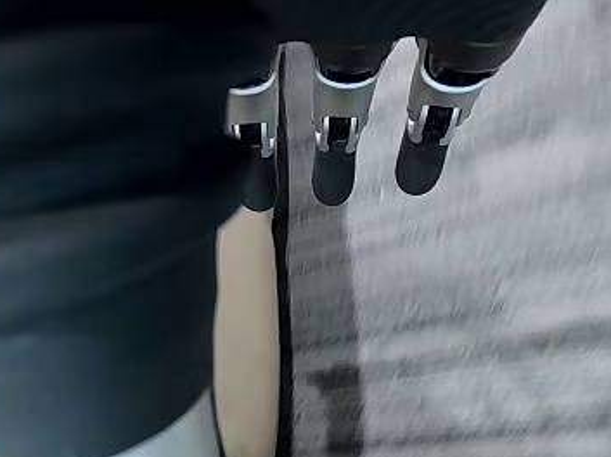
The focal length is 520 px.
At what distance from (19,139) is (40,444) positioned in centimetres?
4.2

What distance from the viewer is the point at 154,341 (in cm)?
6.8

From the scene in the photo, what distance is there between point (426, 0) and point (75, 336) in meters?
0.065

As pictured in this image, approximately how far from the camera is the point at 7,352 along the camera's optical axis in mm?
60

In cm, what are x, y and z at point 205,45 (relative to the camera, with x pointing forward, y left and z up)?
(5.5, 1.1, 1.9)

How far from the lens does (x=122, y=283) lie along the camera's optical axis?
0.060m

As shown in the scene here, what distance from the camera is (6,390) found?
6.3cm

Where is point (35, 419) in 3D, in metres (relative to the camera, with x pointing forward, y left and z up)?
(0.065, 0.034, -0.024)

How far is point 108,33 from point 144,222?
0.066 feet

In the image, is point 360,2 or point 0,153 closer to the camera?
point 0,153

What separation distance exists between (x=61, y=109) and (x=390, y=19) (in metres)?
0.051

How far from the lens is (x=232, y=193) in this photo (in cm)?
6.6

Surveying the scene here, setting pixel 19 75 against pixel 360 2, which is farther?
pixel 360 2

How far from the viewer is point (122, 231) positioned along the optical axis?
0.057 meters

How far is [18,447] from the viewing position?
0.068m

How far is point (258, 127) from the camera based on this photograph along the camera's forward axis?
0.150 meters

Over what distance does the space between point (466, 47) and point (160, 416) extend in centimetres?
9.7

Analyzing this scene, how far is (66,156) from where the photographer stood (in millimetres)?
51

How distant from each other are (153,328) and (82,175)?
0.076 feet

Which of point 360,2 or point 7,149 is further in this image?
point 360,2

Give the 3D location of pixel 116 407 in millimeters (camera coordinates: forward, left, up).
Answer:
(68, 25, -24)
